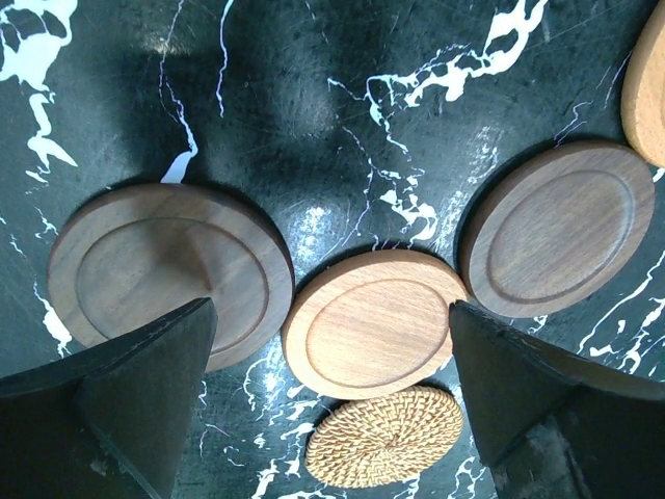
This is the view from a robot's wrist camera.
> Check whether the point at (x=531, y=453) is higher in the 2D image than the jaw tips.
No.
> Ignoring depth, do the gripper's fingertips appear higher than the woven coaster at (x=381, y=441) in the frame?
Yes.
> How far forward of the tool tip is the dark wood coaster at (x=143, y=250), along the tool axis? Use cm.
That'd be 1.1 centimetres.
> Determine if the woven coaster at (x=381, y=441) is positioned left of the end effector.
No
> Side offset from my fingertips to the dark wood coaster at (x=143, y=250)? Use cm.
Around 6.5 centimetres to the left.
